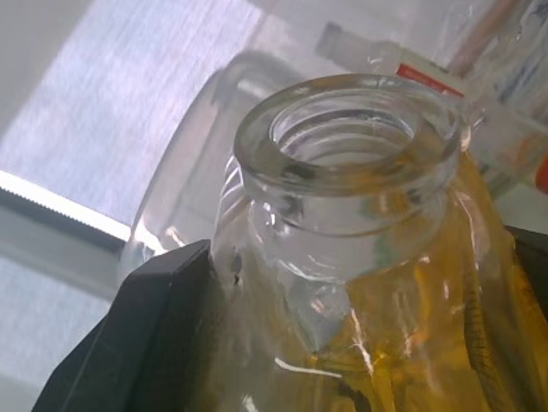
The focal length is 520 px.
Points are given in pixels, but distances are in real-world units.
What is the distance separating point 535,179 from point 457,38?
419mm

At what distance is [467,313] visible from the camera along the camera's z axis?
7.5 centimetres

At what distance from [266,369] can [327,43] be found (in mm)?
552

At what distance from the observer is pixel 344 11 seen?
775 mm

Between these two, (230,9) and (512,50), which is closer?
(512,50)

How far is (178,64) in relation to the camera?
0.70 m

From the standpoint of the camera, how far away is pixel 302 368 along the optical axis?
0.242 ft

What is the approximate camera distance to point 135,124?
662 millimetres

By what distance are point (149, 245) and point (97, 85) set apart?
14.21 inches

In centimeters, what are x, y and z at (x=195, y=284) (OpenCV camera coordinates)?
(-1.2, 1.2, 8.2)

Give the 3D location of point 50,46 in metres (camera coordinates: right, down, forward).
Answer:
(-0.275, -0.196, 0.648)

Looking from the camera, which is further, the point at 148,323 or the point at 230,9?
the point at 230,9

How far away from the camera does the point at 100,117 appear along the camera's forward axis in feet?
2.13

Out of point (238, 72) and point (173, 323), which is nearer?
point (173, 323)

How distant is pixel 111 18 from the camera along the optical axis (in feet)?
2.24

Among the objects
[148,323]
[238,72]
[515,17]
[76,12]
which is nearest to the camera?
[148,323]

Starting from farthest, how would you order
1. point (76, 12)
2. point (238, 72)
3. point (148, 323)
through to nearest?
point (76, 12) → point (238, 72) → point (148, 323)

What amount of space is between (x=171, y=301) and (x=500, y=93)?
0.41 meters

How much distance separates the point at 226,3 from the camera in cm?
73.9

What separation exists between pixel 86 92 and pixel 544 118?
0.52 metres

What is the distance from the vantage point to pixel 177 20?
0.72 meters

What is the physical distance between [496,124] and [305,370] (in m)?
0.28

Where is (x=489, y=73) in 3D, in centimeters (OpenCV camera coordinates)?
(22.0, -13.5, 51.0)
